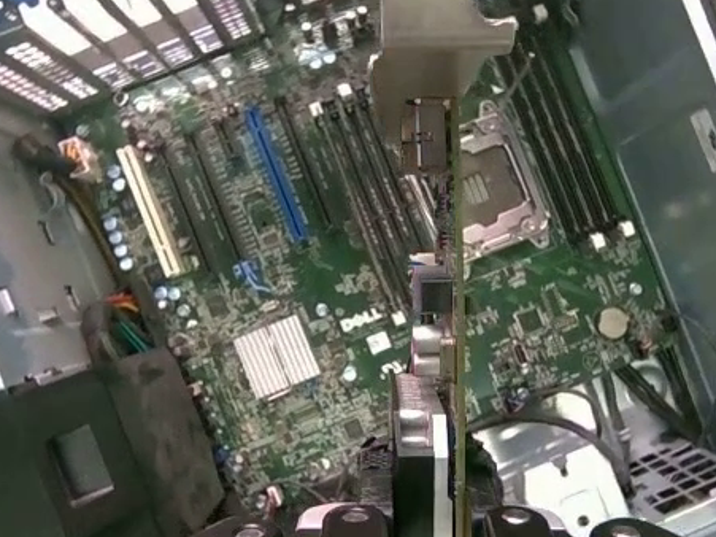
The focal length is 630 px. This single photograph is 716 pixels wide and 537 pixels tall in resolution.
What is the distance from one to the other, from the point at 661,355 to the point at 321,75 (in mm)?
293

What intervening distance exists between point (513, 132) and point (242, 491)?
29.0 centimetres

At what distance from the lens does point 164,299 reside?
1.324 feet

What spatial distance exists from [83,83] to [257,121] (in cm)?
10.4

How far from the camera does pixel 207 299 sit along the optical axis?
1.334 feet

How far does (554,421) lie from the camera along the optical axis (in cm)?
35.2

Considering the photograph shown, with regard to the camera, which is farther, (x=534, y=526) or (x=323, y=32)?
(x=323, y=32)

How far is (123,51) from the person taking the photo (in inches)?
14.43

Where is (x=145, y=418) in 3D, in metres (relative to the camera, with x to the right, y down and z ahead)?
(-0.106, 0.075, 0.316)

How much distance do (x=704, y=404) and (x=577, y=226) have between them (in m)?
0.147

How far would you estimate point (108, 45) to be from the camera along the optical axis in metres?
0.353

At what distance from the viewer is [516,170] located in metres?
0.399

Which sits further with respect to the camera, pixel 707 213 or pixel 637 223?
pixel 637 223

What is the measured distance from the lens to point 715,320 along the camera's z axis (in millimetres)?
348

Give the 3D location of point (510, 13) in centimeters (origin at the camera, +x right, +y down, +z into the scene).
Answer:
(10.0, -16.6, 40.4)

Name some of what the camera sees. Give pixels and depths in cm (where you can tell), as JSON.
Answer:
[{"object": "motherboard", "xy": [332, 288], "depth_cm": 40.5}, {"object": "gpu", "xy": [435, 366]}]

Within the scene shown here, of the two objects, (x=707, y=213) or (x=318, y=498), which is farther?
(x=318, y=498)

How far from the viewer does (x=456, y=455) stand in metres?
0.130
